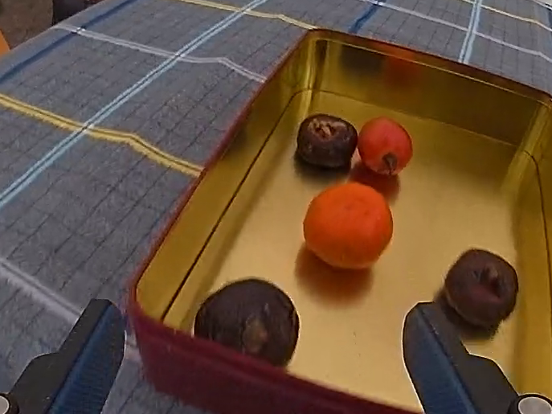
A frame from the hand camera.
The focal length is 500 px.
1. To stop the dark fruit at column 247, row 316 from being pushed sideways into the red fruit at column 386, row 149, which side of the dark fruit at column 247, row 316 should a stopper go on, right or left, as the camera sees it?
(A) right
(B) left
A
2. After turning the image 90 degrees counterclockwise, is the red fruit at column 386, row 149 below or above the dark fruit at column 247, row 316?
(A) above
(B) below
A
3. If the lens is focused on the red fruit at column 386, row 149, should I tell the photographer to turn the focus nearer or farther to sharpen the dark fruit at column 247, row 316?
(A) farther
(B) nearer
B
